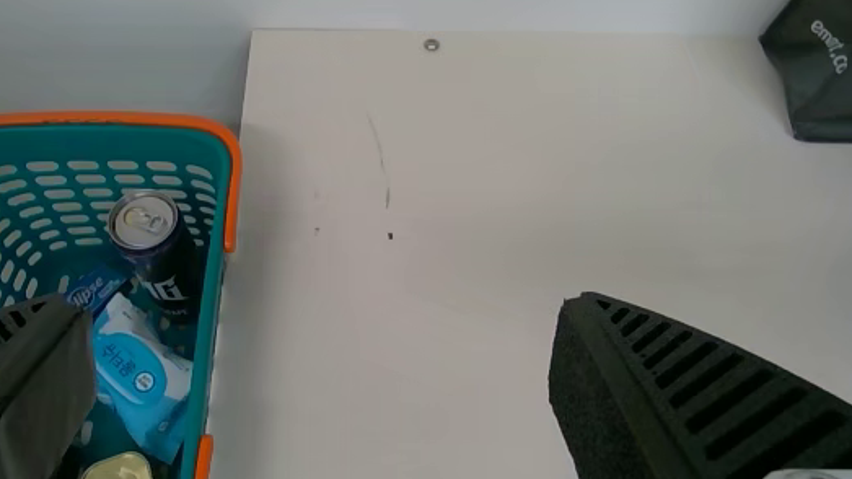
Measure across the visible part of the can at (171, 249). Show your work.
Real size: about 5.4 cm
Endpoints: (136, 273), (192, 236)
Size in the image = sqrt((192 - 136)^2 + (273 - 236)^2) = 67 px
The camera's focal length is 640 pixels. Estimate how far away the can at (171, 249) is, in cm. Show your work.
Distance from the camera = focal length * real size / size in the image = 640 * 5.4 / 67 = 51.6 cm
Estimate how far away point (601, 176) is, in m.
0.529
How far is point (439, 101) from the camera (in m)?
0.562
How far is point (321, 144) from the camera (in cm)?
54.1
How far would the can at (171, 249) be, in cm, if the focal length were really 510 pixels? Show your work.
Distance from the camera = focal length * real size / size in the image = 510 * 5.4 / 67 = 41.1 cm
